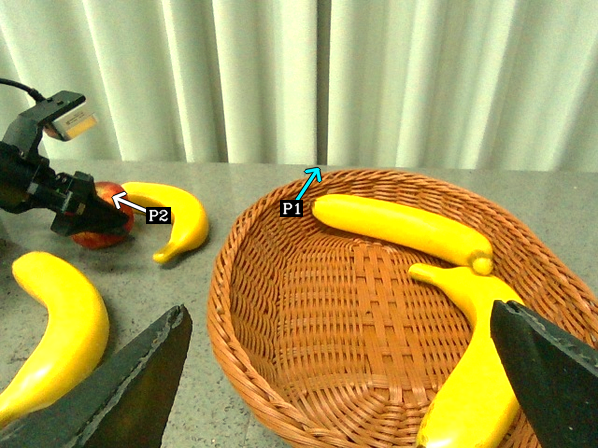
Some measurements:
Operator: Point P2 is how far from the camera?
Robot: 395 millimetres.
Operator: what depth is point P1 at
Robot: 623 millimetres.
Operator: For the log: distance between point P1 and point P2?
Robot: 328 millimetres.
